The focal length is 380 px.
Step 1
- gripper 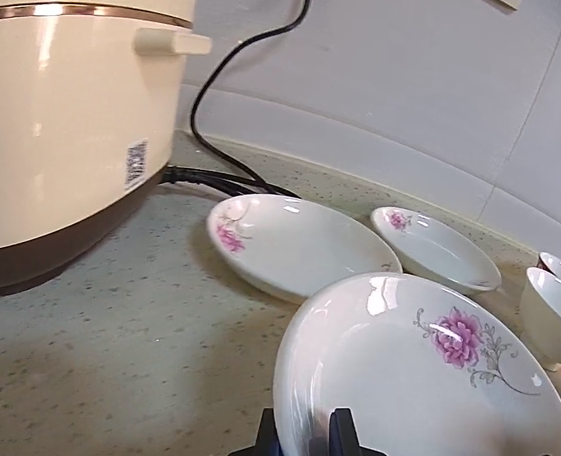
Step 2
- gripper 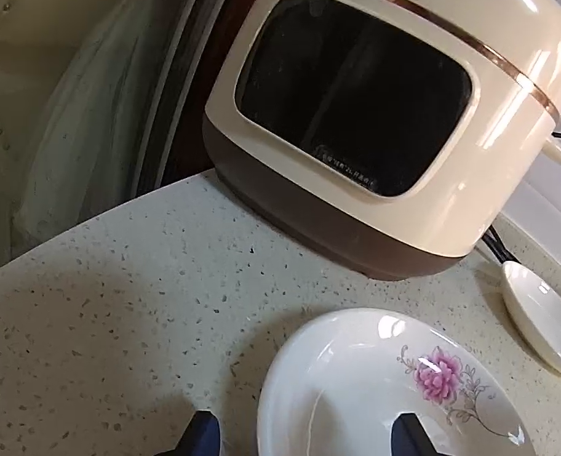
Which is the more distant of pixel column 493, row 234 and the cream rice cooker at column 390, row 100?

pixel column 493, row 234

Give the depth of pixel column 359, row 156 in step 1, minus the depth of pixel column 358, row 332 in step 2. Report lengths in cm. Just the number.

26.0

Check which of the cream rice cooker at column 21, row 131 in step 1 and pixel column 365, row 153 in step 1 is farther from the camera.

pixel column 365, row 153 in step 1

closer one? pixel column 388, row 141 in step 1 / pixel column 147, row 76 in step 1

pixel column 147, row 76 in step 1

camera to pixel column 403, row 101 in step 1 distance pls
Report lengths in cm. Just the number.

39.1

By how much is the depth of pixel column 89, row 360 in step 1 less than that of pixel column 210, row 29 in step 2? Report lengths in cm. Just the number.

20.2

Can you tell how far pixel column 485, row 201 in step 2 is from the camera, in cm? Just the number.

19.8

